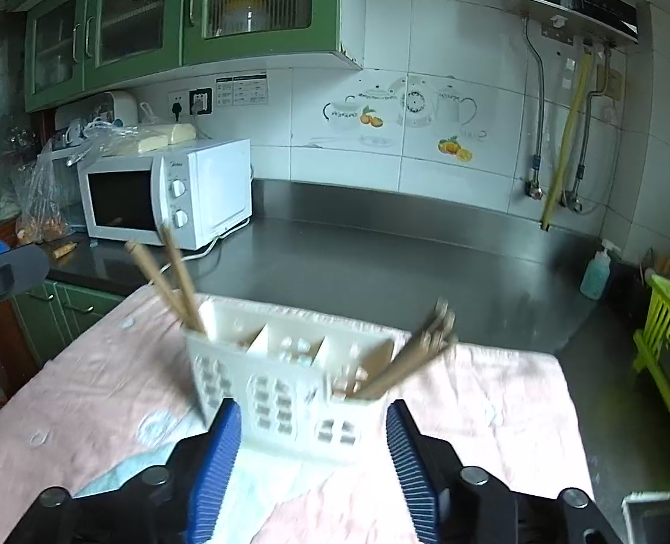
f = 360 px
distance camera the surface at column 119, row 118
Its depth is about 943 millimeters.
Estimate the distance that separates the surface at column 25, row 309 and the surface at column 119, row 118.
~712 millimeters
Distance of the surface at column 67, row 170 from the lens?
The surface at column 67, row 170 sits about 936 millimeters away.
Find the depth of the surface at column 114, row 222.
874 millimeters.
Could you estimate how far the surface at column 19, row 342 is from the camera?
It's about 948 millimeters away.
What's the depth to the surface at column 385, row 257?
It's roughly 887 millimeters from the lens.
